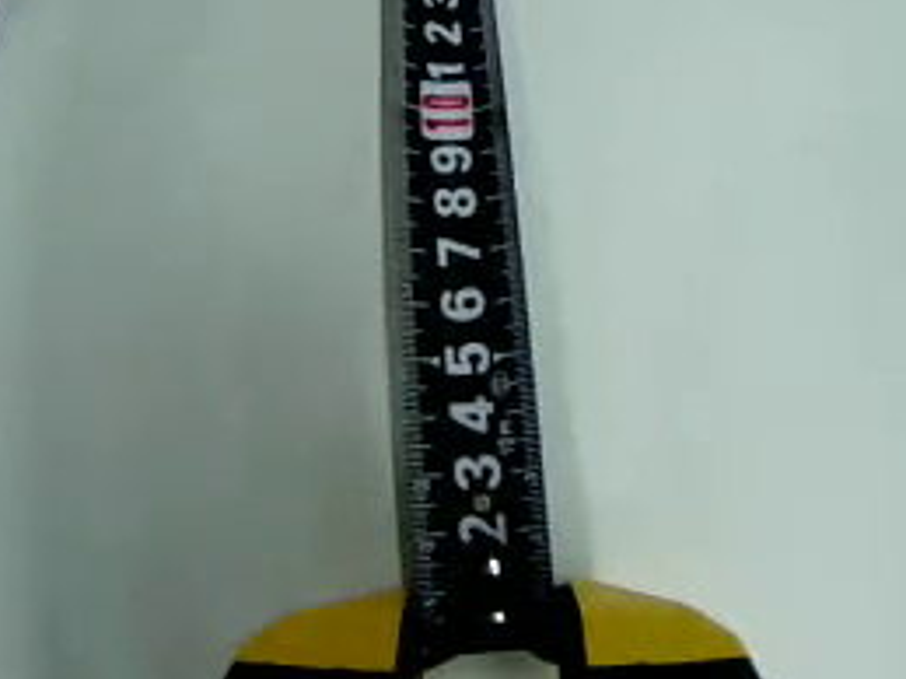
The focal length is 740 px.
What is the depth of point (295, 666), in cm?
8.1
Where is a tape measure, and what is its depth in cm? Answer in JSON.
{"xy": [466, 393], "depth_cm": 12.2}
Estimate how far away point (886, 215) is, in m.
0.15
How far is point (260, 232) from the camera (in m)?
0.15
